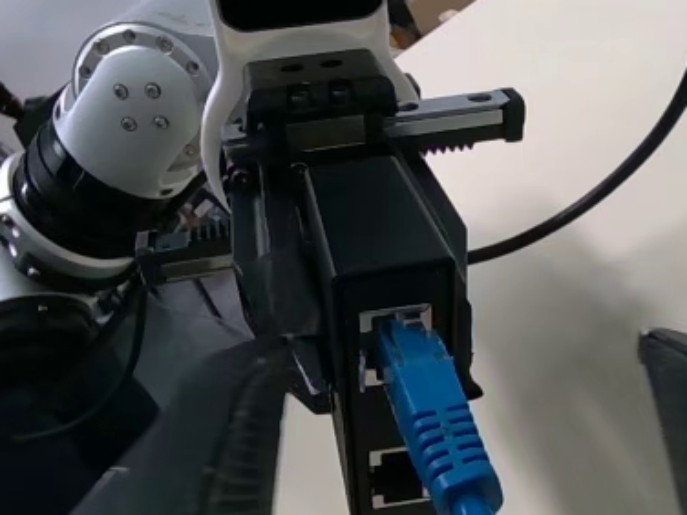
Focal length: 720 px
If you measured straight from the point at 399,486 to the point at 212,10 with a ruler, what would you get (millimetres)? Tell me briefly.
Measured in 3D, the distance from the point at 399,486 to the point at 212,10 is 112 millimetres.
If you measured straight from the point at 539,413 to the point at 317,240 with a ruler, what would you get (millimetres)? Tell me briefly.
Measured in 3D, the distance from the point at 539,413 to the point at 317,240 is 153 millimetres.
If you measured straight from the point at 207,408 to the point at 59,353 with a ruler, what would you get (millimetres)? Tell me briefly.
Measured in 3D, the distance from the point at 207,408 to the point at 59,353 is 277 millimetres.
What's the camera's distance to the point at 207,408 (millimetres)? Tell me briefly.
In this image, the depth of the point at 207,408 is roughly 76 millimetres.
